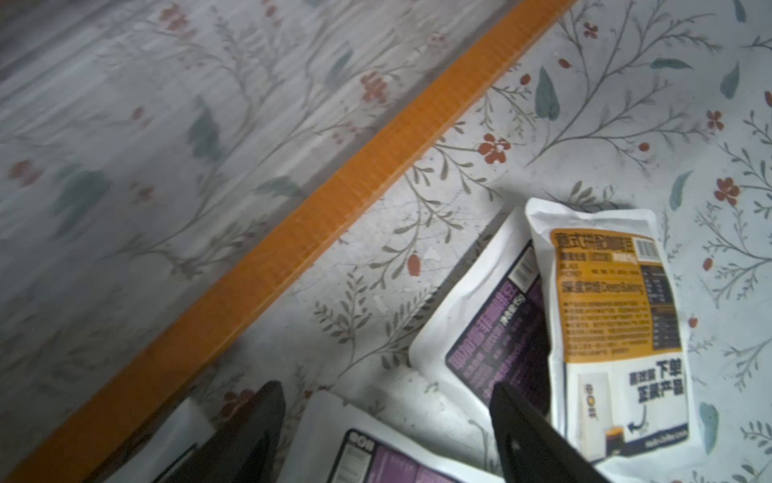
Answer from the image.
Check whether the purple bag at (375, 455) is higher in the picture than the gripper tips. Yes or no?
no
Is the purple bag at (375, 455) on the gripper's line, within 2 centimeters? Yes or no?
no
